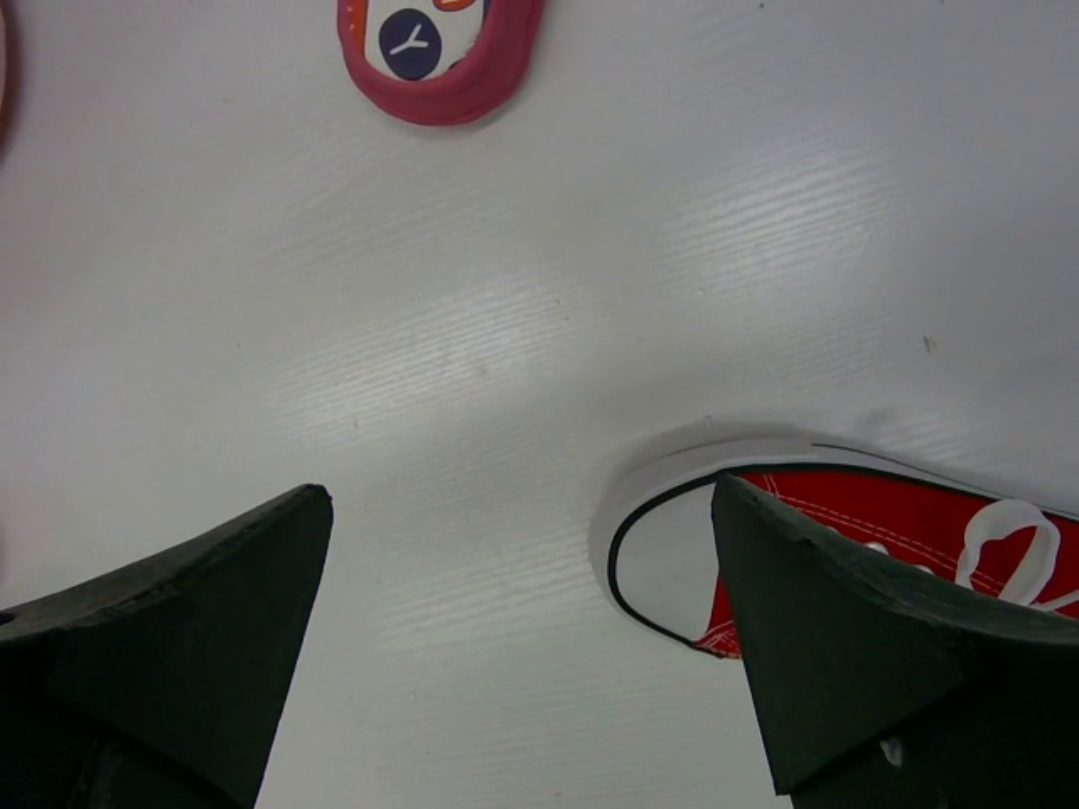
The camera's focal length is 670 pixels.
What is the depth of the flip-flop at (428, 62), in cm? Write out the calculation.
Physical size ≈ 7.3 cm
Endpoints: (346, 62), (528, 62)
Size in the image = 528 - 346 = 182 px
Distance = focal length × physical size / size in the image = 670 × 7.3 / 182 = 26.9 cm
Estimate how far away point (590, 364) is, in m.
0.295
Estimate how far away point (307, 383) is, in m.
0.326
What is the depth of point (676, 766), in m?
0.313
